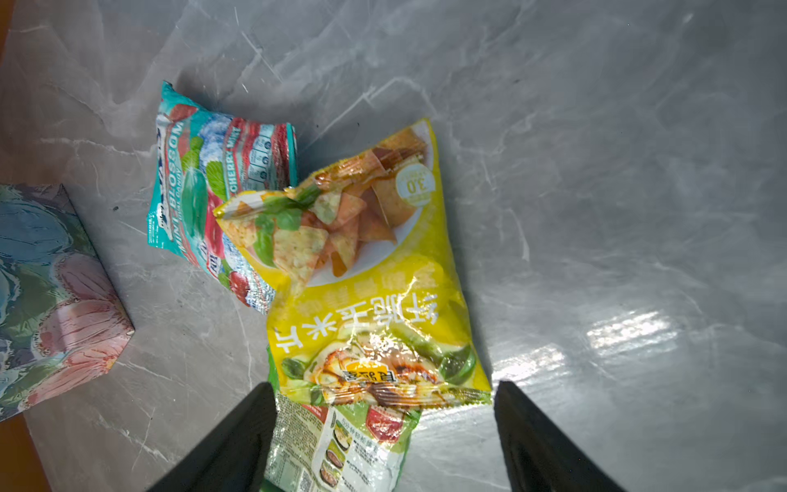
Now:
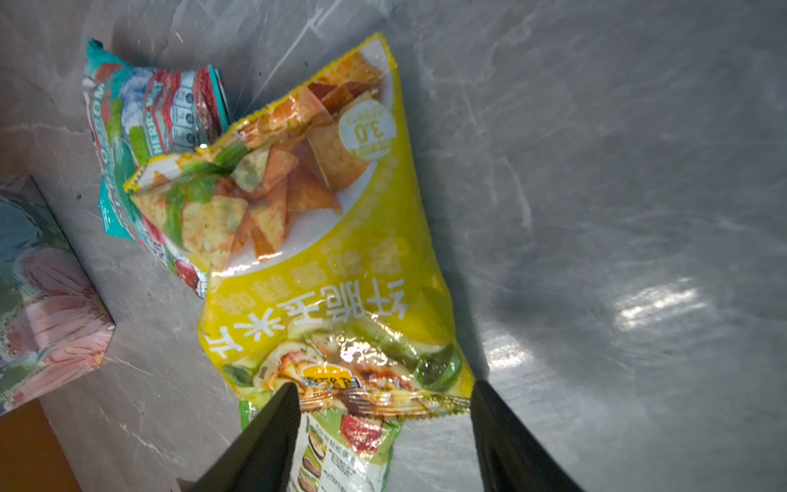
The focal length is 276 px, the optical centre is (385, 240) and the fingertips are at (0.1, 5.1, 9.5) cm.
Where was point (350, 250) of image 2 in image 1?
[399, 270]
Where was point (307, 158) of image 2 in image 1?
[373, 203]
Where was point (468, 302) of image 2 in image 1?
[479, 314]
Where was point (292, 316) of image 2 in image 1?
[345, 320]
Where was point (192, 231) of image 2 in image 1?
[283, 251]
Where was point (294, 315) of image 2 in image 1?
[346, 320]
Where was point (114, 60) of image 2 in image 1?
[188, 102]
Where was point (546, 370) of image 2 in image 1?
[538, 368]
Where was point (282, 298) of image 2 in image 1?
[342, 305]
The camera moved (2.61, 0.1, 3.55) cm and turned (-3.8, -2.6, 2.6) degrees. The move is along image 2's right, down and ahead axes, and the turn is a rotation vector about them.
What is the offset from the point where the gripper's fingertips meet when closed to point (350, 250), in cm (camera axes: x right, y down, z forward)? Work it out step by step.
Match in image 1: (399, 270)
Lens distortion: small
With the camera's turn undone = (399, 270) rotated by (3.8, 2.6, -2.6) degrees = (412, 251)
Parallax in x = 412 − 350 = 62 px
Pixels from centre = 412 − 385 = 27 px
Depth = (focal length × move right − pixels from centre × move ahead) / parallax = (276 × 2.61 − 27 × 3.55) / 62 = (720.36 − 95.85) / 62 = 624.51 / 62 = 10.1 cm
Right of the camera = (x − centre x) × depth / focal length = (350 − 385) × 10.1 / 276 = -1.3 cm
Down from the camera = (y − centre y) × depth / focal length = (250 − 240) × 10.1 / 276 = 0.4 cm
Offset = (right, down, depth) − fingertips = (-1.3, 0.4, 10.1) − (0.1, 5.1, 9.5) = (-1.4, -4.7, 0.6) cm
If I closed now, would that point be between the fingertips? no
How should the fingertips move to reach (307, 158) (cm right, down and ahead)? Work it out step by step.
Match in image 1: (373, 203)
Lens distortion: small
With the camera's turn undone = (373, 203) rotated by (3.8, 2.6, -2.6) degrees = (383, 185)
Parallax in x = 383 − 307 = 76 px
Pixels from centre = 383 − 385 = -2 px
Depth = (focal length × move right − pixels from centre × move ahead) / parallax = (276 × 2.61 − (-2) × 3.55) / 76 = (720.36 − (-7.1)) / 76 = 727.46 / 76 = 9.6 cm
Right of the camera ≈ -2.7 cm
Down from the camera ≈ -2.6 cm
Offset = (right, down, depth) − fingertips = (-2.7, -2.6, 9.6) − (0.1, 5.1, 9.5) = (-2.8, -7.7, 0.1) cm
If I closed now, would that point be between the fingertips? no
